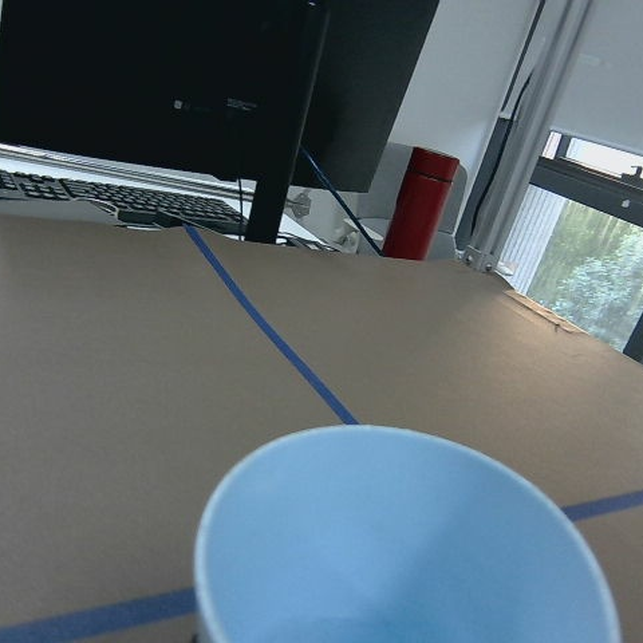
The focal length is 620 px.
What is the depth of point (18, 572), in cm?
20.8
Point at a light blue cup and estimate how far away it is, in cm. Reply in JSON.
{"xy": [346, 535], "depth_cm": 18.2}
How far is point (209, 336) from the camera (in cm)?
40.8
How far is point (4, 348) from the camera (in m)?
0.33
